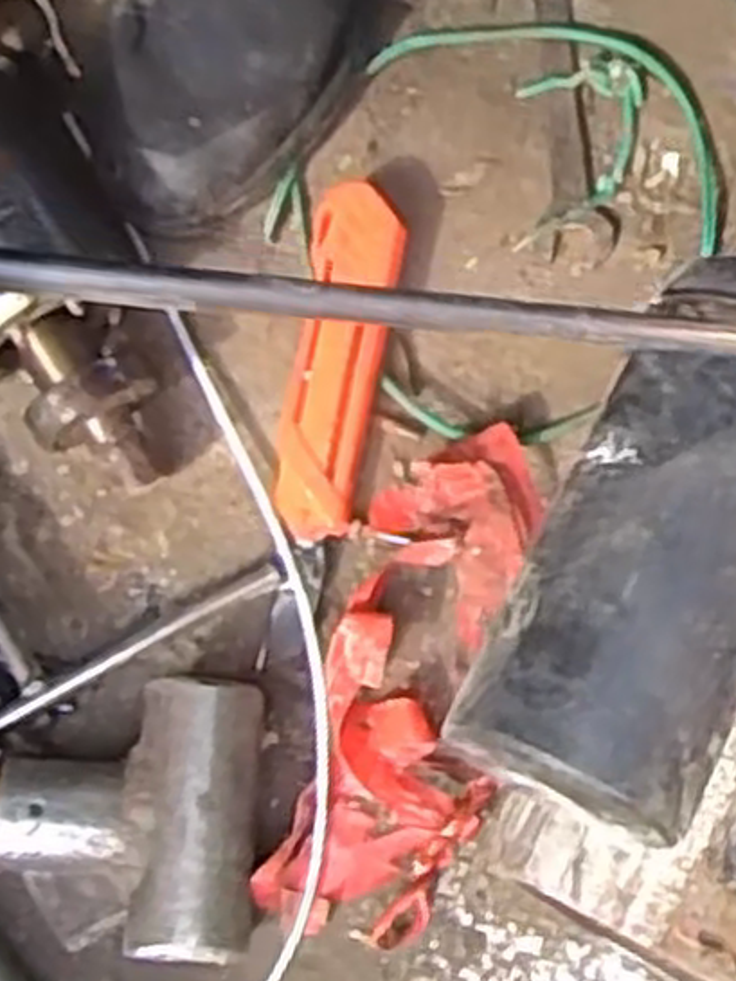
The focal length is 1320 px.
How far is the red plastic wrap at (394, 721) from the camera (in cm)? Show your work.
Edges: (481, 428), (321, 928)
Physical span across the line of sight ≈ 18.1 cm
Apparent span = √((481 - 321)² + (928 - 428)²) = 525 px
Depth = focal length · physical span / apparent span = 1320 · 18.1 / 525 = 45.5 cm
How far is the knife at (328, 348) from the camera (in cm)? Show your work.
Edges: (367, 178), (305, 541)
Physical span across the line of sight ≈ 13.7 cm
Apparent span = √((367 - 305)² + (541 - 178)²) = 368 px
Depth = focal length · physical span / apparent span = 1320 · 13.7 / 368 = 49.1 cm
